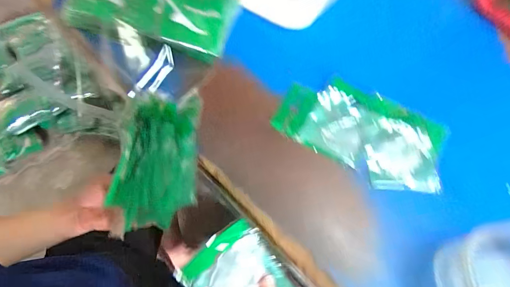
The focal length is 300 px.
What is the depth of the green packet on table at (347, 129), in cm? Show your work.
Opposite edges: (276, 110), (441, 189)
True size ≈ 30.1 cm
Apparent size = √((441 - 276)² + (189 - 110)²) = 183 px
Depth = focal length × true size / apparent size = 300 × 30.1 / 183 = 49.3 cm
